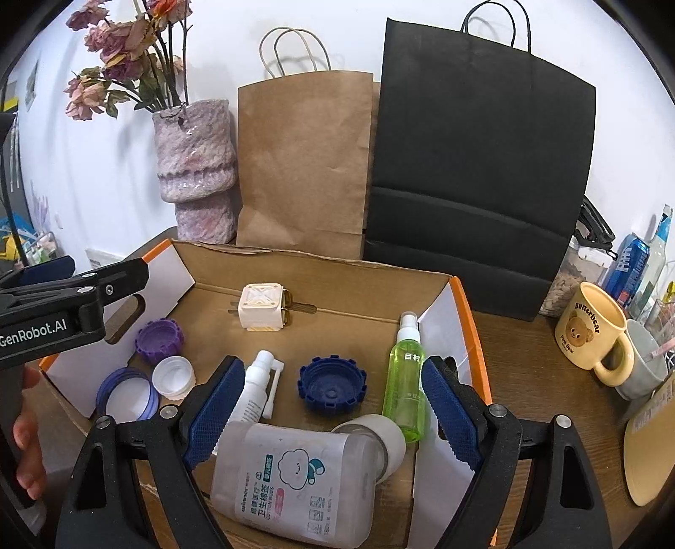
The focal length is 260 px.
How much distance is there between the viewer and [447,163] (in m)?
0.222

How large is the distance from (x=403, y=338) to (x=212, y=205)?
33.1 cm

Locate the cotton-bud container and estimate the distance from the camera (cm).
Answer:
(300,482), 9.4 cm

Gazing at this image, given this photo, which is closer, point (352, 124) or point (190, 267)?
point (352, 124)

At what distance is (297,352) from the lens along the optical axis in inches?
9.30

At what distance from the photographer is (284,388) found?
0.204 metres

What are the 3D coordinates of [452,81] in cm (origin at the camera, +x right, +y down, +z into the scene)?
(11.5, -20.0, 17.3)

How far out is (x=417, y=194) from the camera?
249 millimetres

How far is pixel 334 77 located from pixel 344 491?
375 mm

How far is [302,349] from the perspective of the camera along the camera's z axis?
9.43 inches

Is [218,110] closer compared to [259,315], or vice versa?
[259,315]

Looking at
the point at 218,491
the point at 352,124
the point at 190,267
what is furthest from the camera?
the point at 190,267

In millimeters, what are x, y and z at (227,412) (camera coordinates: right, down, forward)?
(-42, 49, 87)

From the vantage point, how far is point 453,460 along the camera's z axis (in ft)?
0.382

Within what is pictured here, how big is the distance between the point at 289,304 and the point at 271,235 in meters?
0.137

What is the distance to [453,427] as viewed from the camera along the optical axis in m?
0.075

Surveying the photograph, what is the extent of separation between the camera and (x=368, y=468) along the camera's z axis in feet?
0.339

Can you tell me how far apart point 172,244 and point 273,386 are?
0.709 ft
